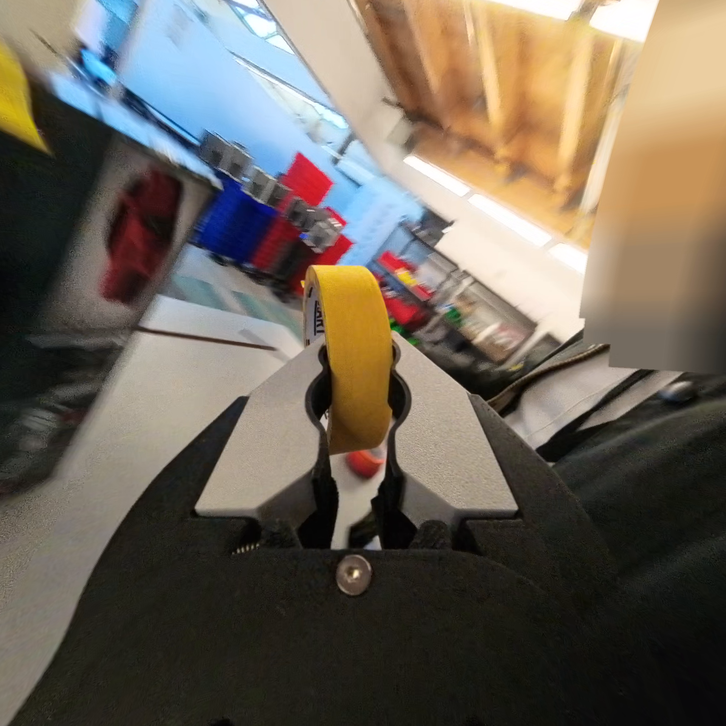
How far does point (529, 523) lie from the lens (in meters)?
0.061

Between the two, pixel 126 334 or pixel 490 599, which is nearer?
pixel 490 599

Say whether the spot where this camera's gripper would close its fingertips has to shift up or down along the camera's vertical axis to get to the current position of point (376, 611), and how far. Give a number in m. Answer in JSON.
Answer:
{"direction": "down", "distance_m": 0.052}

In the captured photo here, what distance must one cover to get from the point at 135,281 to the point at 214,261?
379.9 cm

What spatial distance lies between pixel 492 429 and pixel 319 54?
5.292 meters

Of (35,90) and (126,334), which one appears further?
(126,334)

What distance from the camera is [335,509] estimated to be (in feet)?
1.790

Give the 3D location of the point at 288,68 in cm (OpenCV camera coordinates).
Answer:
(-94.1, -371.1, 384.0)

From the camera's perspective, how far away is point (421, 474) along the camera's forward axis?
7.0 cm

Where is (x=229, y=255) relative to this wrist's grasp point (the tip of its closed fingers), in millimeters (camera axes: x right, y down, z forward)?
(-1720, -1375, 3780)

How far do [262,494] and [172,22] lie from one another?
4.627 metres

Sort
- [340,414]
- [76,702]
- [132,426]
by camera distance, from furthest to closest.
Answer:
[132,426]
[340,414]
[76,702]

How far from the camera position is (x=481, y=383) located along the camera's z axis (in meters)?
0.504

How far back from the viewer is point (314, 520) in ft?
1.399

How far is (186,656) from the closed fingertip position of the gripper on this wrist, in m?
0.126

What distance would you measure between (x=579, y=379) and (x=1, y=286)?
425 mm

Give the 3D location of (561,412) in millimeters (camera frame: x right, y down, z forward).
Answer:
(177, 44, 271)

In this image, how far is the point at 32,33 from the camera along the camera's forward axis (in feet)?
6.858

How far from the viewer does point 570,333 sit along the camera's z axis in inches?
156.98

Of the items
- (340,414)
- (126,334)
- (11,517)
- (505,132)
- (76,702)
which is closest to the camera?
(76,702)

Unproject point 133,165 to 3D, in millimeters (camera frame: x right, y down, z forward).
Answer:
(-143, -123, 190)

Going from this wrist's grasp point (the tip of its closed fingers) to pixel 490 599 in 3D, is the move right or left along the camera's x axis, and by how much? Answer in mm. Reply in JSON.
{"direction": "right", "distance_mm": 20}

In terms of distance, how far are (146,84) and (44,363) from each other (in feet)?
14.432

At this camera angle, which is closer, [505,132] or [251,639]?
[251,639]

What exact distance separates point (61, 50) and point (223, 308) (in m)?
1.961

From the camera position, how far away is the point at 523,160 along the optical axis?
431.4cm

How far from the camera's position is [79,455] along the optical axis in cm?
38.2
